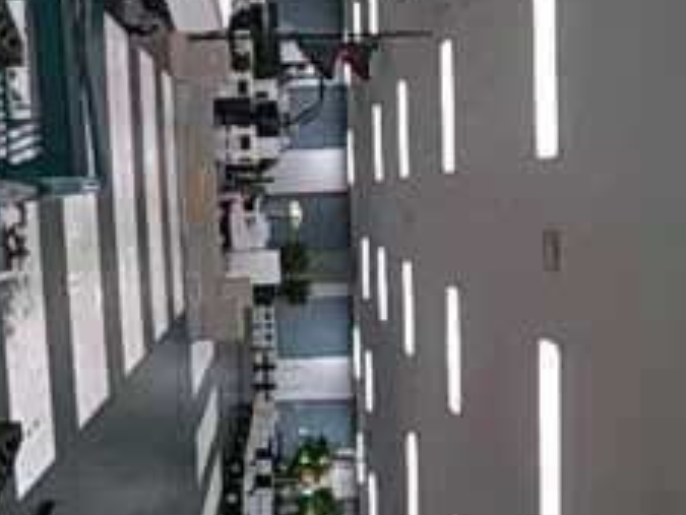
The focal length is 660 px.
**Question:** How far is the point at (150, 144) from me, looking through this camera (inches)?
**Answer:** 199.8 inches

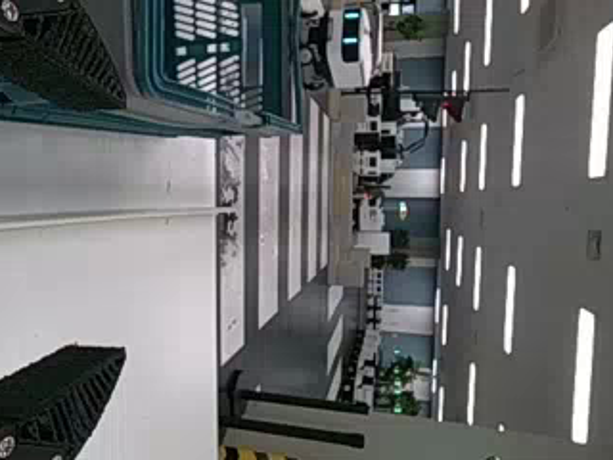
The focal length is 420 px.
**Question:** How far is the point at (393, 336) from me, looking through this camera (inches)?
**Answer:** 540.0 inches

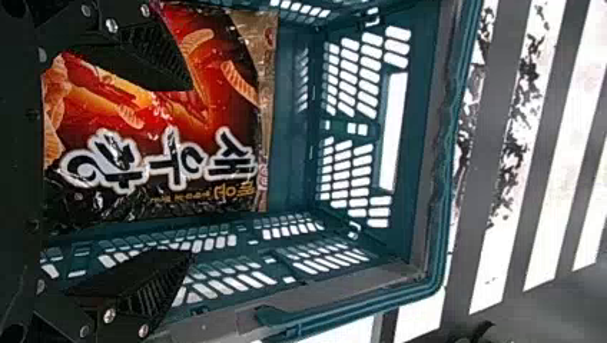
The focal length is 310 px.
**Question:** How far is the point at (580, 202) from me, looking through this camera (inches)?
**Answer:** 107.2 inches

